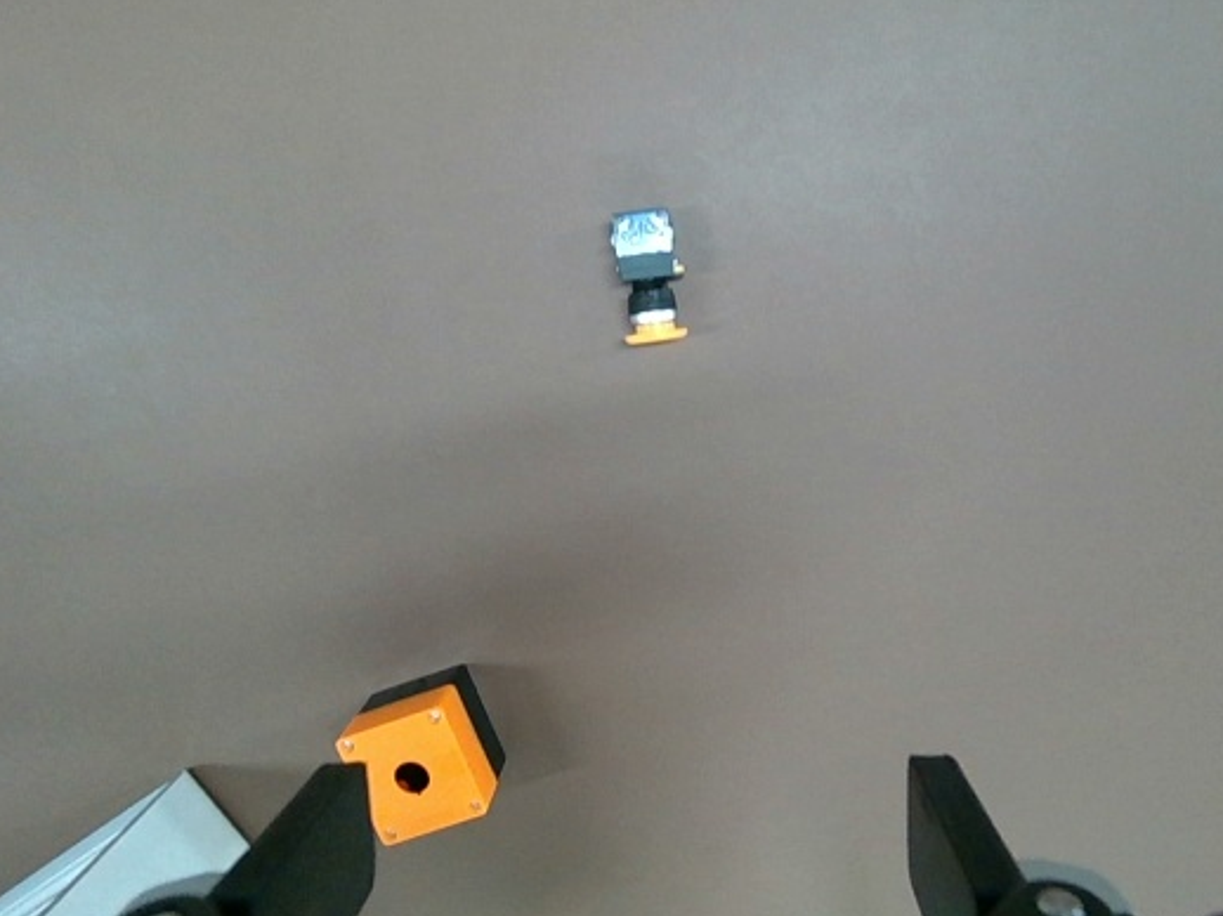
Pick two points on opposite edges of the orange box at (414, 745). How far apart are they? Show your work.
Actual size ≈ 8.8 cm
Opposite edges: (397, 697), (445, 830)
Apparent size = √((445 − 397)² + (830 − 697)²) = 141 px
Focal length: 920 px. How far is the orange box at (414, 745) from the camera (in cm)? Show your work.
Depth = focal length × actual size ÷ apparent size = 920 × 8.8 ÷ 141 = 57.4 cm
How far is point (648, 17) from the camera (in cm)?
53.2
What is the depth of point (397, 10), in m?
0.53
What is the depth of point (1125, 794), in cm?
63.3
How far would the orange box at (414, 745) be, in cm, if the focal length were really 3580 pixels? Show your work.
Depth = focal length × actual size ÷ apparent size = 3580 × 8.8 ÷ 141 = 223.4 cm
